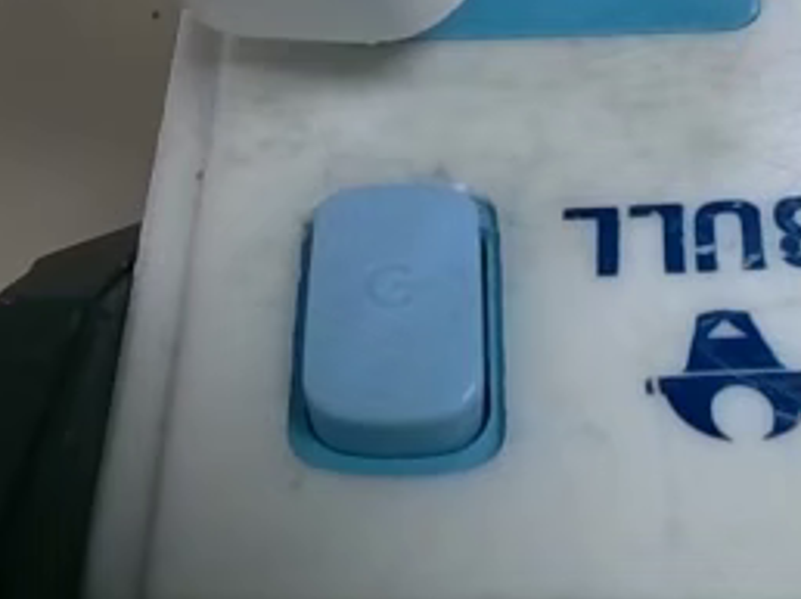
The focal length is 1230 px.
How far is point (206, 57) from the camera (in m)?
0.091
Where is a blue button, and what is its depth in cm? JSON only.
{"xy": [395, 321], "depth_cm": 7.3}
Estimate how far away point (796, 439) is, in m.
0.070
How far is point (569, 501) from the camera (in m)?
0.069
